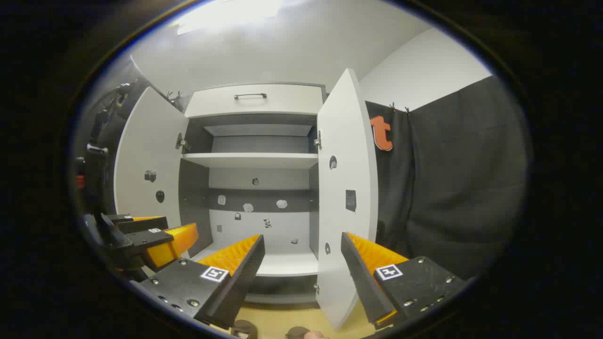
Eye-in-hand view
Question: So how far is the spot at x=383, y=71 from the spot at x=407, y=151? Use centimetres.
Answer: Around 170.9 centimetres.

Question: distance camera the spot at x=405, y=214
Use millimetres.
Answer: Roughly 805 millimetres from the viewpoint.

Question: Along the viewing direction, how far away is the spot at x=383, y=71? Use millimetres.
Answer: The camera is 1500 millimetres from the spot at x=383, y=71.

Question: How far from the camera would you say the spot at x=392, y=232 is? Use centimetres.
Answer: I'd say 79.1 centimetres.

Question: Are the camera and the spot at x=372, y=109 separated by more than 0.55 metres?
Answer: yes

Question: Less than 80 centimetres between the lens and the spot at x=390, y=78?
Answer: no

